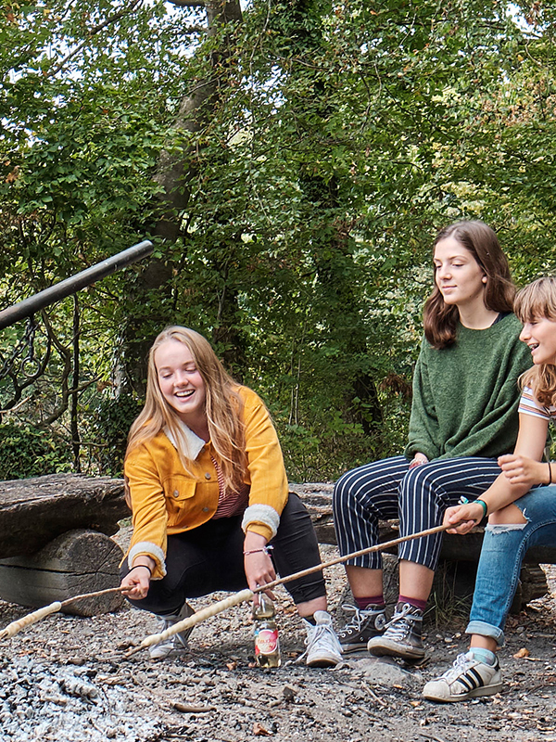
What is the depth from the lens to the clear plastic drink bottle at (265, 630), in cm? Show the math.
Edges: (262, 592), (269, 668)
Physical size parallel to the image plane ≈ 23.3 cm
Size in pixels = √((269 - 262)² + (668 - 592)²) = 76 px
Focal length ≈ 1090 px
Distance = focal length × physical size / size in pixels = 1090 × 23.3 / 76 = 334.2 cm
